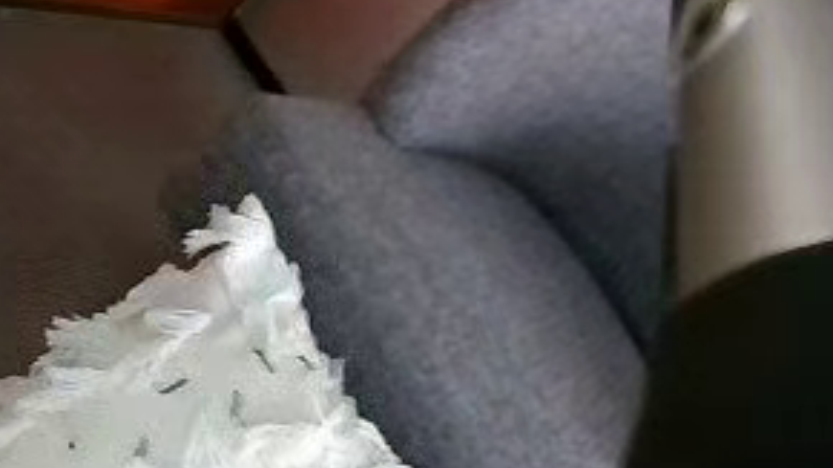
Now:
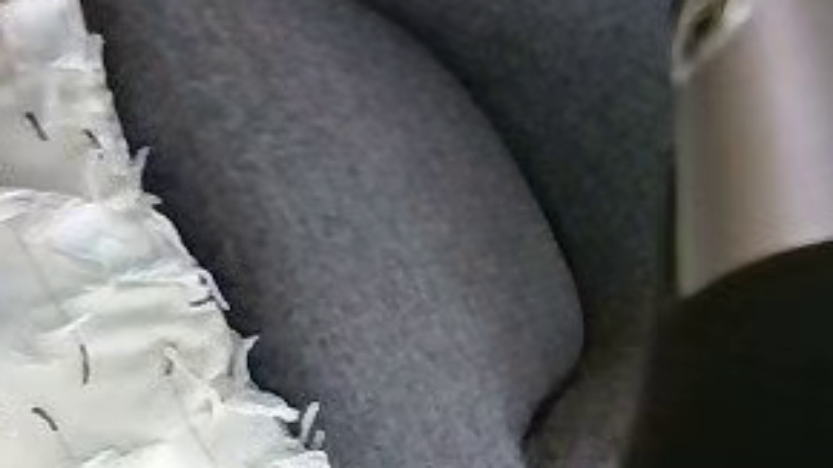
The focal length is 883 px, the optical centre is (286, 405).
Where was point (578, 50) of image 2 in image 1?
[650, 182]
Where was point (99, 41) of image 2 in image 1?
[295, 269]
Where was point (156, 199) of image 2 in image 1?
[357, 404]
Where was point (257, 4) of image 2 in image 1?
[406, 204]
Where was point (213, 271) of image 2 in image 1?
[412, 464]
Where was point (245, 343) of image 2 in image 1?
out of view
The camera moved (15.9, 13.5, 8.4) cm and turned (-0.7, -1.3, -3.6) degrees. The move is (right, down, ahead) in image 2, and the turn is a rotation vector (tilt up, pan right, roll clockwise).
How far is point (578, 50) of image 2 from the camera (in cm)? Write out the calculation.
Same point in image 1: (650, 182)
Lens distortion: small
With the camera's turn undone = (650, 182) rotated by (0.7, 1.3, 3.6) degrees = (689, 192)
Disparity in y = 192 - 50 = 142 px
Pixels from centre = 192 - 405 = -213 px
Depth = (focal length · move down - pixels from centre · move ahead) / disparity = (883 · 13.5 - (-213) · 8.4) / 142 = (11920.5 - (-1789.2)) / 142 = 13709.7 / 142 = 96.5 cm
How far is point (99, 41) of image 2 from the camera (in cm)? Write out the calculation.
Same point in image 1: (295, 269)
Lens distortion: small
With the camera's turn undone = (295, 269) rotated by (0.7, 1.3, 3.6) degrees = (324, 259)
Disparity in x = 324 - 99 = 225 px
Pixels from centre = 324 - 286 = 38 px
Depth = (focal length · move right - pixels from centre · move ahead) / disparity = (883 · 15.9 - 38 · 8.4) / 225 = (14039.7 - 319.2) / 225 = 13720.5 / 225 = 61.0 cm
